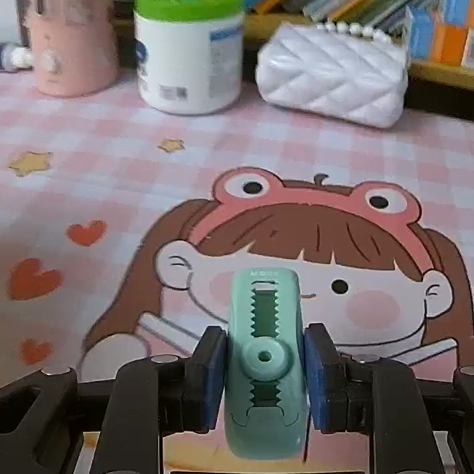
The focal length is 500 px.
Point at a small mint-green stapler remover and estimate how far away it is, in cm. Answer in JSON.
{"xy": [266, 356], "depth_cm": 14.1}
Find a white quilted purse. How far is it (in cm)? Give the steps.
Location: (331, 75)
Edges: (259, 53), (407, 85)
Size in the image = √((407 − 259)² + (85 − 53)²) = 151 px
Real size ≈ 12.1 cm
Depth = focal length × real size / size in the image = 500 × 12.1 / 151 = 40.1 cm
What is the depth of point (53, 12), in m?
0.375
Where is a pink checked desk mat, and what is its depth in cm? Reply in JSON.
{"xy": [436, 169], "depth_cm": 37.1}
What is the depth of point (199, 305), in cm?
25.5
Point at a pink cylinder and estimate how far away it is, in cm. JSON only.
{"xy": [67, 9], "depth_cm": 37.8}
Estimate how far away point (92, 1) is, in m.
0.388
